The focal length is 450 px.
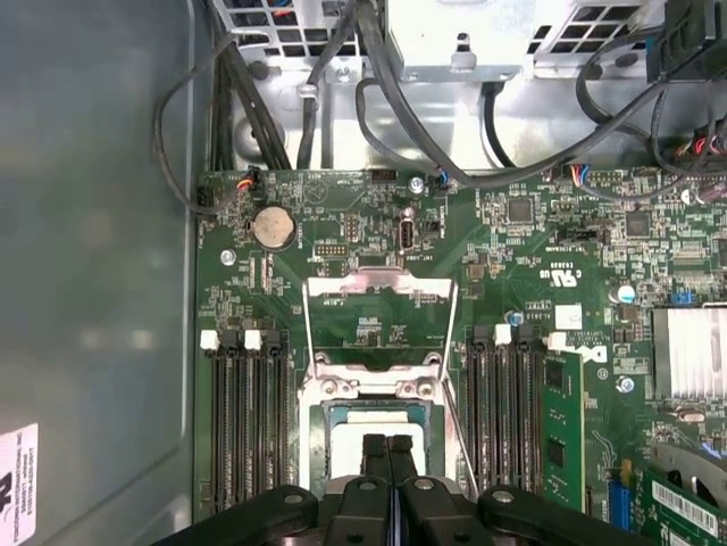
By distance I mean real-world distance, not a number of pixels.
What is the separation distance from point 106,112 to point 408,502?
6.11 inches

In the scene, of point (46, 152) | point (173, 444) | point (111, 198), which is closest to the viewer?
point (46, 152)

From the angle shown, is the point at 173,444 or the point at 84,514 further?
the point at 173,444

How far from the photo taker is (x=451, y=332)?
220 mm

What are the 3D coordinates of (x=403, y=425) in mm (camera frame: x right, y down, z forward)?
(20, 69, 212)

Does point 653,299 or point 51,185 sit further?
point 653,299

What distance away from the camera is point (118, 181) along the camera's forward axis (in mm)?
162

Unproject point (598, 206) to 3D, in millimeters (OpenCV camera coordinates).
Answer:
(118, -36, 224)

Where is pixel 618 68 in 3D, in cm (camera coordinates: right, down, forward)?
(14.1, -11.4, 24.4)

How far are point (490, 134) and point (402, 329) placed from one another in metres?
0.109

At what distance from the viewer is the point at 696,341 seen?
20.9 cm

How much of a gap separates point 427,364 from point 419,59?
5.23 inches

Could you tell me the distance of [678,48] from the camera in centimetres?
16.5

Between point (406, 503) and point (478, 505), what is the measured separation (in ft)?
0.056

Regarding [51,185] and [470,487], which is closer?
[51,185]

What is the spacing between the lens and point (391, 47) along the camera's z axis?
15.1 cm

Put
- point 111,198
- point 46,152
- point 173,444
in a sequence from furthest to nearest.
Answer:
point 173,444 → point 111,198 → point 46,152

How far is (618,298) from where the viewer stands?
0.701 feet

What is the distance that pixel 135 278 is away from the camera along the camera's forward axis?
174 mm

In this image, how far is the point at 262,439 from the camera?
0.718ft

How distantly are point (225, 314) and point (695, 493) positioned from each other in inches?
8.30

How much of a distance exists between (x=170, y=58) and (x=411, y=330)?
0.554ft

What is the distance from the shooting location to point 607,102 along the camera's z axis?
241 mm
